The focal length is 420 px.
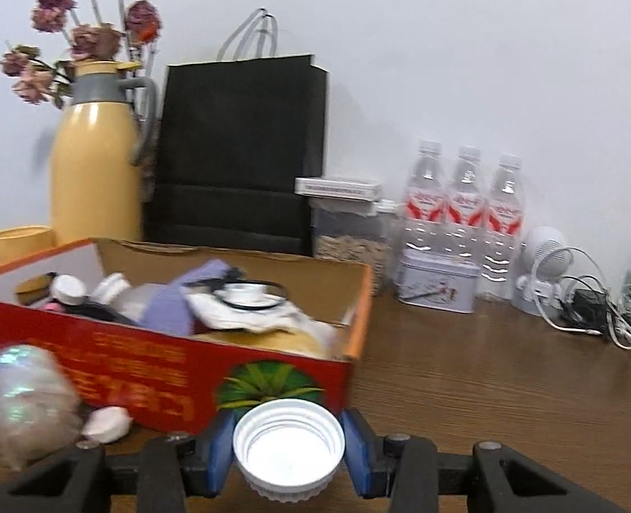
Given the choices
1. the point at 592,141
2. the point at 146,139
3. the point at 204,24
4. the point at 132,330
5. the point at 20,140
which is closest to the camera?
the point at 132,330

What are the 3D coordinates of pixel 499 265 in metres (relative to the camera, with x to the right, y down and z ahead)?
(0.282, 0.006, 0.597)

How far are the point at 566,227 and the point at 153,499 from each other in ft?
2.322

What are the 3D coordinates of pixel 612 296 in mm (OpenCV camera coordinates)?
(523, 48, 597)

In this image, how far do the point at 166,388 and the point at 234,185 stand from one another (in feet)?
1.400

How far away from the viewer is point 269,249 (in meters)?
0.596

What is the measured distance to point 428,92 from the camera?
62.0 centimetres

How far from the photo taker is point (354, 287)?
16.51 inches

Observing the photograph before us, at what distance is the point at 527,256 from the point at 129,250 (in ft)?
1.809

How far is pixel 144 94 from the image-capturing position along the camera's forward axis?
0.603 metres

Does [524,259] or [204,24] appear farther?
[204,24]

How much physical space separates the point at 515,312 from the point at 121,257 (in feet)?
1.782

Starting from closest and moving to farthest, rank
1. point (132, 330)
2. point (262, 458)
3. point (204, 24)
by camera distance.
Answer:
point (262, 458), point (132, 330), point (204, 24)

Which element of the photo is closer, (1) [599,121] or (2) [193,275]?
(2) [193,275]

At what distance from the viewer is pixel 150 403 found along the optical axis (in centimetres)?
22.1

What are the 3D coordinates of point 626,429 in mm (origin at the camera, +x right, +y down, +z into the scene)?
(272, 134, 262)

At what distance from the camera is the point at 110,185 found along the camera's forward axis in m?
0.510

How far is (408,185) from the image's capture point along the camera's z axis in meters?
0.643

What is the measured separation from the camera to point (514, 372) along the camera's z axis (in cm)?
36.5

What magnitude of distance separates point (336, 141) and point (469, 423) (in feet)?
1.666

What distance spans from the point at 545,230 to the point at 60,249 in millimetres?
651

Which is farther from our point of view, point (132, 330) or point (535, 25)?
point (535, 25)

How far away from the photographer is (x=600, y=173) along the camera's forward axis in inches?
22.46
